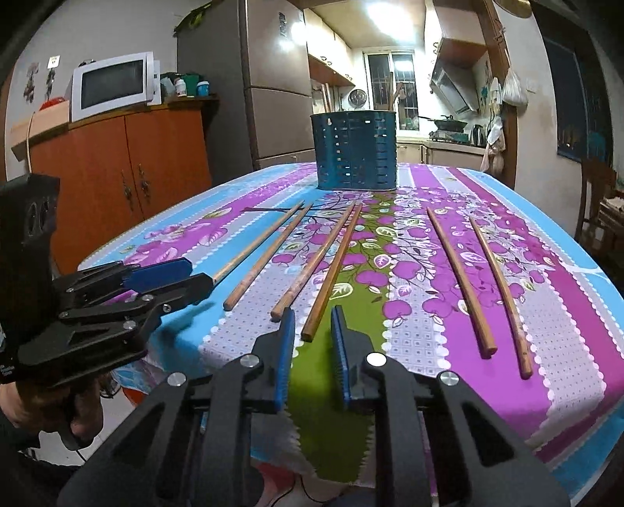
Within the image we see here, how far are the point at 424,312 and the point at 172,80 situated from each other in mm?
1329

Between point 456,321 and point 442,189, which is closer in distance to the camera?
point 456,321

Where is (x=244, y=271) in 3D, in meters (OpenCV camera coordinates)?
(-0.058, 0.011, 0.197)

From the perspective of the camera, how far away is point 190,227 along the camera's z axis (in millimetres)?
323

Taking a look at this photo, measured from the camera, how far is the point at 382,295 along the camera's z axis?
154 mm

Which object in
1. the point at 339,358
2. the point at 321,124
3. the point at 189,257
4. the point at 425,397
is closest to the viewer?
the point at 425,397

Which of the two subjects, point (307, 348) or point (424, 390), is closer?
point (424, 390)

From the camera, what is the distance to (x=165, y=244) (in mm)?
274

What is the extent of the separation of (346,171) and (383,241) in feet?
0.702

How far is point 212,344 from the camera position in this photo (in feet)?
0.415

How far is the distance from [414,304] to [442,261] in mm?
65

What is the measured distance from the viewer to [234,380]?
0.065 m

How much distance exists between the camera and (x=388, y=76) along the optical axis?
270.5cm

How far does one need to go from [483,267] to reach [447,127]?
2.312 m

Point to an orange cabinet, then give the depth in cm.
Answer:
(116, 176), 60.5 cm

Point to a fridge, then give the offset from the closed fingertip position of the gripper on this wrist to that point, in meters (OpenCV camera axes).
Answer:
(272, 78), offset (-0.197, -0.904, 0.780)

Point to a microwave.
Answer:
[112, 86]

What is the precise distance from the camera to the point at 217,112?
37.81 inches

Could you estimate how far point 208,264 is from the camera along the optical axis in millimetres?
215

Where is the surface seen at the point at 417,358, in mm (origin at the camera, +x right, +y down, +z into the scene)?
(52, 51, 106)
